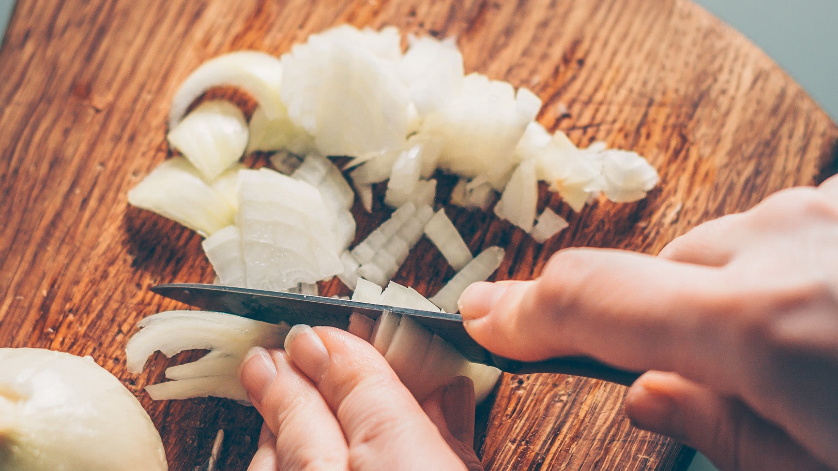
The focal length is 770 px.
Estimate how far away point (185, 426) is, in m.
0.23
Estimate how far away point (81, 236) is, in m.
0.24
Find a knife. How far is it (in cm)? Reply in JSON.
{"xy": [345, 307], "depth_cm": 19.9}
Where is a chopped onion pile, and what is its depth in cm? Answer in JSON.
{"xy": [379, 147], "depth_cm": 23.5}
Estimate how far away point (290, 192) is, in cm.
22.9
